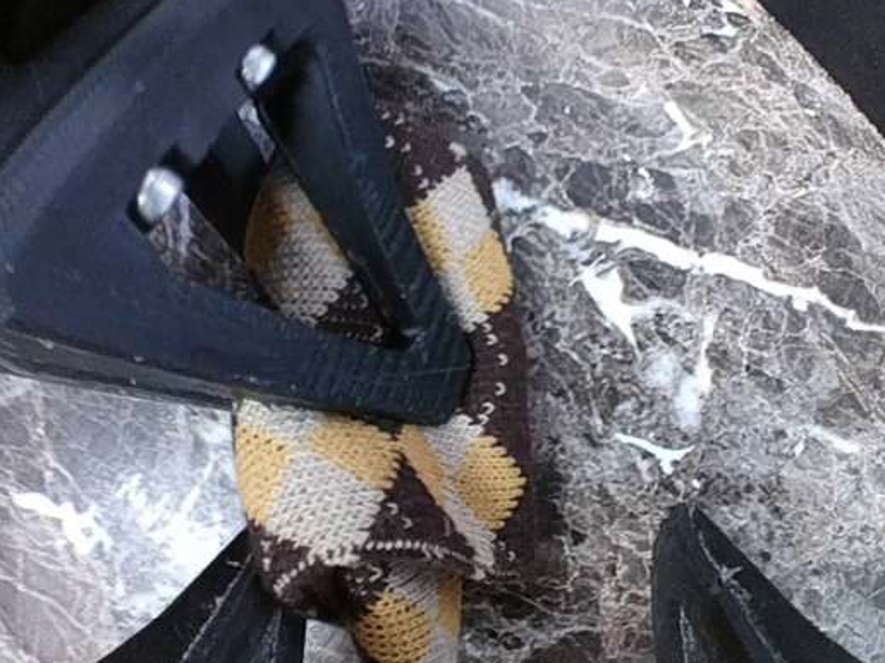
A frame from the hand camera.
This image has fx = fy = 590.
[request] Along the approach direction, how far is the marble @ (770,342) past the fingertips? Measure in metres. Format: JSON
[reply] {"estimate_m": 0.049}
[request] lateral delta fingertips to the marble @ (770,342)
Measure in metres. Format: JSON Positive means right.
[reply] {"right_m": 0.070}
